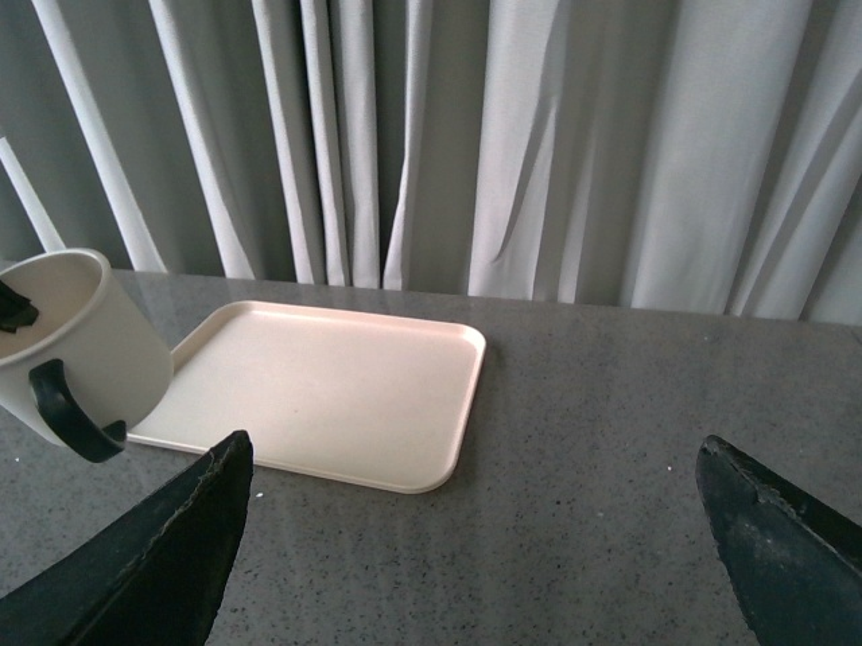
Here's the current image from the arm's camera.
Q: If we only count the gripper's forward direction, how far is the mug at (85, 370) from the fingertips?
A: 6.0in.
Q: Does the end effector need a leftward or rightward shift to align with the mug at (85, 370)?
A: Left.
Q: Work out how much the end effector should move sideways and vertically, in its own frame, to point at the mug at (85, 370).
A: Left 7.4in; down 3.4in.
